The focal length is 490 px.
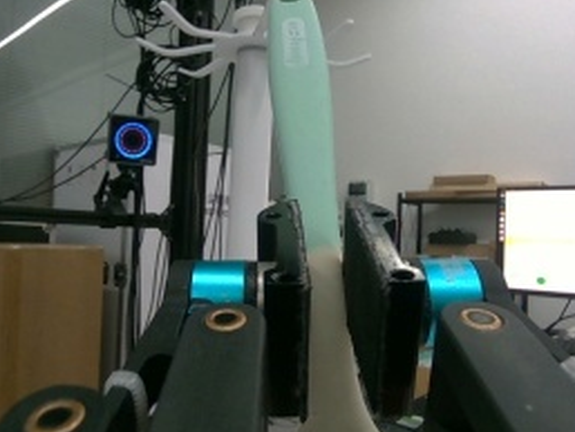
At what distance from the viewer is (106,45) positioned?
300.2 cm

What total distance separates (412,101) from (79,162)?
7.309 feet

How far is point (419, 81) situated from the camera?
342.8 cm

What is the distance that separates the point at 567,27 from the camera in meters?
2.919

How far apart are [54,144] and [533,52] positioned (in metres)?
2.911

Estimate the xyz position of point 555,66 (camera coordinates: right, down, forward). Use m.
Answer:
(1.585, -0.885, 2.926)

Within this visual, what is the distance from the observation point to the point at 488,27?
3.198 meters

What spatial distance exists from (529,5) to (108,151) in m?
2.901

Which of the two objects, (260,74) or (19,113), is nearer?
(260,74)

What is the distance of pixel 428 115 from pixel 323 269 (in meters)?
3.450

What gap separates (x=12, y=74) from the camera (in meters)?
2.645

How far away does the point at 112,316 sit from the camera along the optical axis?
6.915 feet

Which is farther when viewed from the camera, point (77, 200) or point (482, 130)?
point (482, 130)

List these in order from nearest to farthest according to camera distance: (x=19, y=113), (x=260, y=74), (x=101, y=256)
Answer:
(x=260, y=74), (x=101, y=256), (x=19, y=113)

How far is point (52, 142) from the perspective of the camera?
2.770 metres

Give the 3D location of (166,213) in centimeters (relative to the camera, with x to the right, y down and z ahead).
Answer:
(-36.9, -0.6, 147.6)

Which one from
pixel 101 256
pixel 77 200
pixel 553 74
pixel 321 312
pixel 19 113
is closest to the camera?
pixel 321 312

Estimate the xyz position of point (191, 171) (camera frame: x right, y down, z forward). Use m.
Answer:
(-0.289, -0.133, 1.452)

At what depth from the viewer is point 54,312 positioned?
1823mm

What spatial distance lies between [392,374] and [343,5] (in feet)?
13.851

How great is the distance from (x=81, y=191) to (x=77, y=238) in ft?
0.932

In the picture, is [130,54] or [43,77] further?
[130,54]

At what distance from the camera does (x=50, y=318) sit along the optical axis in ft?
5.928
